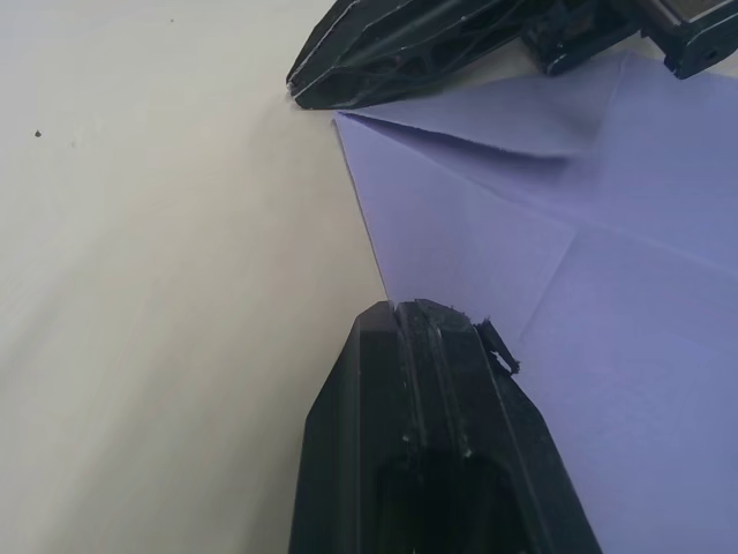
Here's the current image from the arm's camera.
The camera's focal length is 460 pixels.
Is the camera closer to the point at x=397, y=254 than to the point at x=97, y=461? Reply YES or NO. NO
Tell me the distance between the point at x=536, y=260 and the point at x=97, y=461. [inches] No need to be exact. ~4in
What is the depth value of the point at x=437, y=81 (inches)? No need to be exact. ~5in
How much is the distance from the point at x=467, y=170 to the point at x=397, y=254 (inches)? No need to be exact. ~1in
